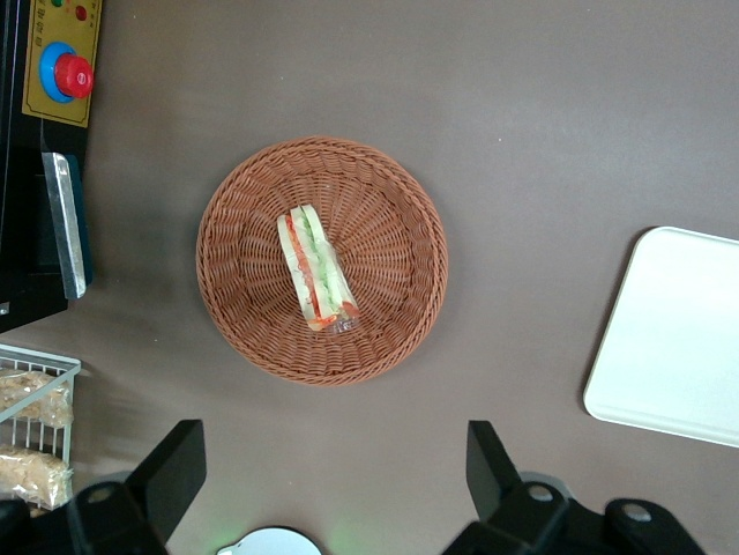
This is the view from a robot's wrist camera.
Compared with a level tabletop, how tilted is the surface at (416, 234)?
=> Around 59°.
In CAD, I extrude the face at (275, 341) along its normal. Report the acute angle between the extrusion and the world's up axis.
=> Around 48°.
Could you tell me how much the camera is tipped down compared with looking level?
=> Around 77°.
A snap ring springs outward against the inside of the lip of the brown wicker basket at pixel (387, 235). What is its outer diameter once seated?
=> Around 27.5 centimeters.
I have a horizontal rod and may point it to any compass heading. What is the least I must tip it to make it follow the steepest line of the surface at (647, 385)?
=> Around 1°.
